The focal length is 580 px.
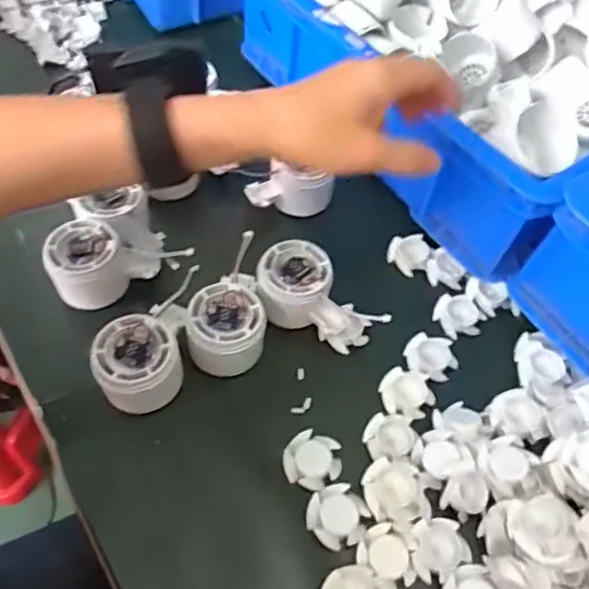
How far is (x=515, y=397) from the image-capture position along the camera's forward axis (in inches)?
17.50

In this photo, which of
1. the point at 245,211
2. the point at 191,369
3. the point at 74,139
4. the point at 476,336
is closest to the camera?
the point at 74,139

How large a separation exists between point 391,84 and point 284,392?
0.238 meters

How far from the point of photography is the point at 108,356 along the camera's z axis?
40.4cm

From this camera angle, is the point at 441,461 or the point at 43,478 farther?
the point at 43,478

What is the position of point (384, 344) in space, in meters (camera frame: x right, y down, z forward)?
(0.074, 0.042, 0.482)

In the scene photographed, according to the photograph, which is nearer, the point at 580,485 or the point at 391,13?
the point at 580,485

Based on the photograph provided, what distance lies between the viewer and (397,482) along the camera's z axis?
405 millimetres

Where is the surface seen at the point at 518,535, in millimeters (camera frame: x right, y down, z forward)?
(142, 152, 367)

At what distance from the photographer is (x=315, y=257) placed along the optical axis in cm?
46.8

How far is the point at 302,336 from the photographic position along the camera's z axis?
48.3 cm

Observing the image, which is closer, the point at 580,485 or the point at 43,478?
the point at 580,485

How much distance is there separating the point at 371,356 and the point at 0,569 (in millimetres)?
393

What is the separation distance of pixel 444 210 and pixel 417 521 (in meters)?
0.266

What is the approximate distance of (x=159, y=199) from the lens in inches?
21.50

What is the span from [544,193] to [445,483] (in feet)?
0.727

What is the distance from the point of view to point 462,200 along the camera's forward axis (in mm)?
496

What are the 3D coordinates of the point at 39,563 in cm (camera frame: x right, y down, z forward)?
(-23.3, 24.6, 53.0)

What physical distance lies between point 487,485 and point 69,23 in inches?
24.98

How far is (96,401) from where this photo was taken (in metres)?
0.437

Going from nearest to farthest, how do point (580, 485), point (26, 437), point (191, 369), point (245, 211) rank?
point (580, 485), point (191, 369), point (245, 211), point (26, 437)

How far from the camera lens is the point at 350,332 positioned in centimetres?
47.2

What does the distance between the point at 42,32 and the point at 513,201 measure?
21.19 inches
